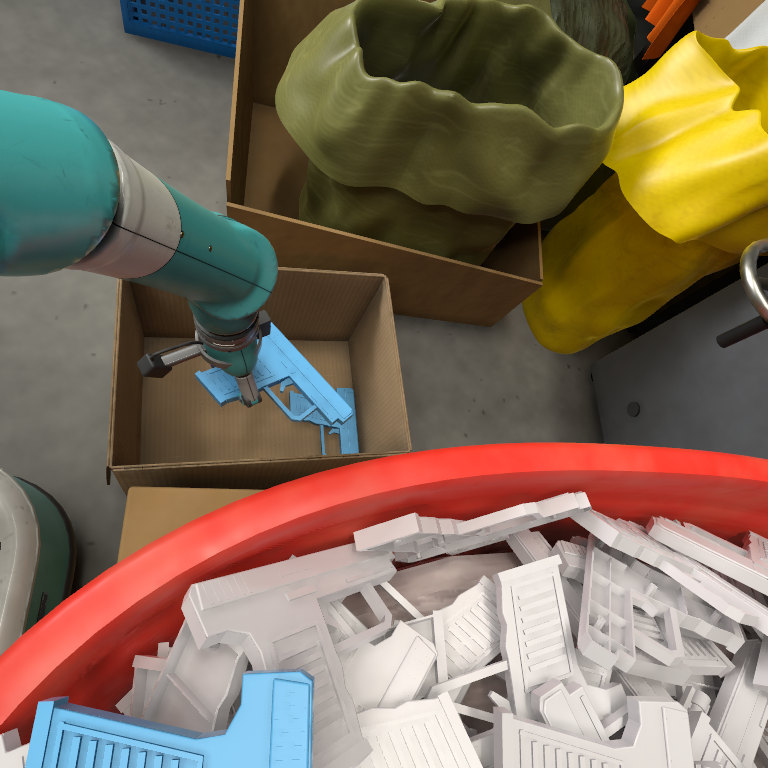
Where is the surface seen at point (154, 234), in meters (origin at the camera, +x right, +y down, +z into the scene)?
(-0.121, -0.079, 0.269)

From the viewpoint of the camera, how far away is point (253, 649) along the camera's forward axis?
0.913ft

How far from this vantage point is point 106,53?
106.7cm

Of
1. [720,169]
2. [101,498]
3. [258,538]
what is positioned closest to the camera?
[258,538]

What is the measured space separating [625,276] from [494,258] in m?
0.299

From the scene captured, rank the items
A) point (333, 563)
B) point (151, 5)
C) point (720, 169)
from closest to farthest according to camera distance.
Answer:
point (333, 563)
point (720, 169)
point (151, 5)

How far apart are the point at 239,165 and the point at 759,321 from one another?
78.2 centimetres

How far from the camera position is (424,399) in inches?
39.80

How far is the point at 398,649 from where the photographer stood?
1.098 ft

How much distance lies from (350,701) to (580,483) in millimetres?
239

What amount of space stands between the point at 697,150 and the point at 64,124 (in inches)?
31.45

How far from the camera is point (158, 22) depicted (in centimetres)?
108.8

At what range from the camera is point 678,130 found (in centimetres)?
75.6

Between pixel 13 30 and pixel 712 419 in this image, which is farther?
pixel 13 30

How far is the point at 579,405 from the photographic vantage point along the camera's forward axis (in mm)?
1123

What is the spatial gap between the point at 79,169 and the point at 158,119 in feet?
3.316

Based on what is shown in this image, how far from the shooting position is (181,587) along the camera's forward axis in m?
0.297

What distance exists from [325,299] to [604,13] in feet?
3.196

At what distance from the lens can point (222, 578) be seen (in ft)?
0.975

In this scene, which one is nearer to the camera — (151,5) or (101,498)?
(101,498)

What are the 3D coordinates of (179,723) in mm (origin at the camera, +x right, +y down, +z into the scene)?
(-115, 191, 288)

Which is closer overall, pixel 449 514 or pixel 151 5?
pixel 449 514

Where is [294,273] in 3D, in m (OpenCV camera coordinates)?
(-0.131, -0.162, 0.750)
